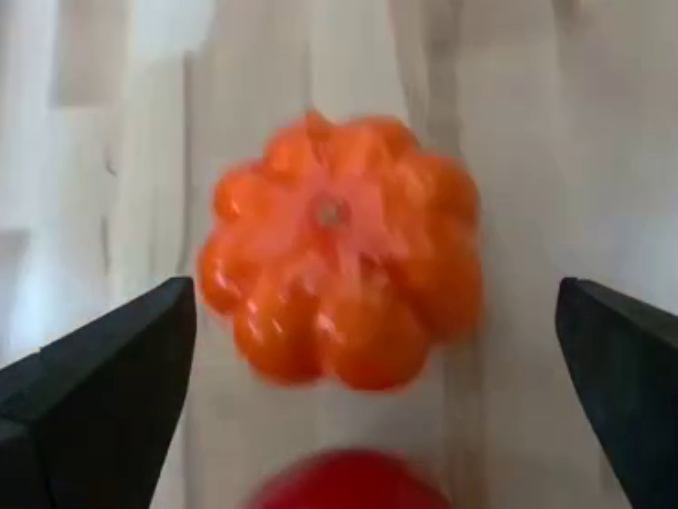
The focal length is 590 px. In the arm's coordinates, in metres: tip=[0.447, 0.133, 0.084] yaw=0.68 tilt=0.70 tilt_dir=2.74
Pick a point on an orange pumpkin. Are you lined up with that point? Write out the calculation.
Orange pumpkin: at (339, 250)
Spot straight below the gripper: (424, 313)
Error right in the picture ≈ -0.018 m
Error up in the picture ≈ 0.014 m
Picture right, in the arm's axes = (cos(yaw), sin(yaw)) = (cos(0.68), sin(0.68)) = (0.778, 0.629)
Picture up, in the arm's axes = (-sin(yaw), cos(yaw)) = (-0.629, 0.778)
Move = error right × picture right + error up × picture up = -0.018 × (0.778, 0.629) + 0.014 × (-0.629, 0.778) = (-0.023, 0.000) m
Target = tip + move = (0.447, 0.133) + (-0.023, 0.000) = (0.424, 0.133) m
Length of the move = √((-0.023)² + 0.000²) = 0.023 m
Lined up (within 0.02 m)? 0.023 ≥ 0.02, so no
